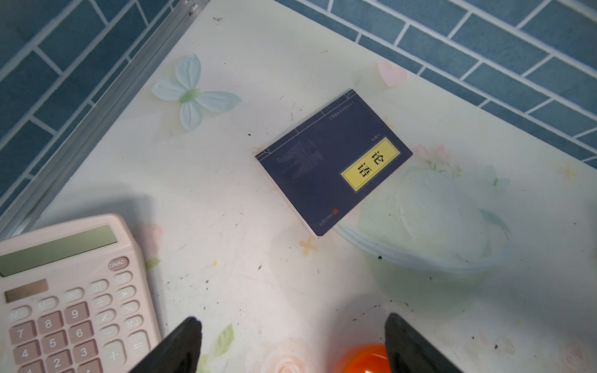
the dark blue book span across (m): 0.129
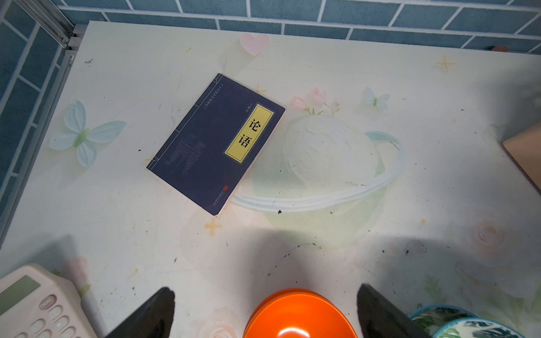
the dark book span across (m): 0.128
